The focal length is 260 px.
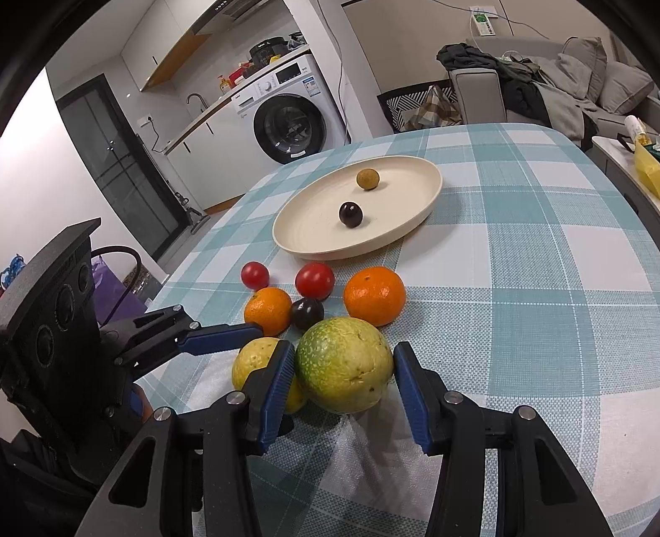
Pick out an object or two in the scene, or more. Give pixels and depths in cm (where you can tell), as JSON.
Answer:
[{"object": "cream plate", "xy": [411, 213]}, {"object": "green fruit", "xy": [344, 365], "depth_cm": 9.9}, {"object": "washing machine", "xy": [289, 122], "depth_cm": 153.1}]

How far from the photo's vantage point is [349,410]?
101mm

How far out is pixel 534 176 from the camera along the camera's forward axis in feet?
0.704

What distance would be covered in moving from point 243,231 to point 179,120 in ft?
8.686

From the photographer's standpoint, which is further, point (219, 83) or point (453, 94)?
point (219, 83)

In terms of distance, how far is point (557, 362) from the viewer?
0.307ft

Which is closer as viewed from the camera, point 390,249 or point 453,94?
point 390,249

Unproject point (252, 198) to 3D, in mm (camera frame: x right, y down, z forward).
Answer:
(-170, -155, 533)

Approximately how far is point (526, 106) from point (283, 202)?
1034 millimetres

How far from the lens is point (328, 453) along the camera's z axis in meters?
0.118

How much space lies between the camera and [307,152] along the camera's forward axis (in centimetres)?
141.5

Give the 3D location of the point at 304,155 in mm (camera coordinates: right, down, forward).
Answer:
(-161, -685, 1440)

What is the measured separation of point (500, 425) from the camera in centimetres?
6.0

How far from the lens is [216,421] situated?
0.064 metres

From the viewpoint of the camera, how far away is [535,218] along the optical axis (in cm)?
17.4

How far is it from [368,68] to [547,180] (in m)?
1.684

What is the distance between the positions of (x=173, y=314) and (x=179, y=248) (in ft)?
8.194

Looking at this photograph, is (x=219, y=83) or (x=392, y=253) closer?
(x=392, y=253)
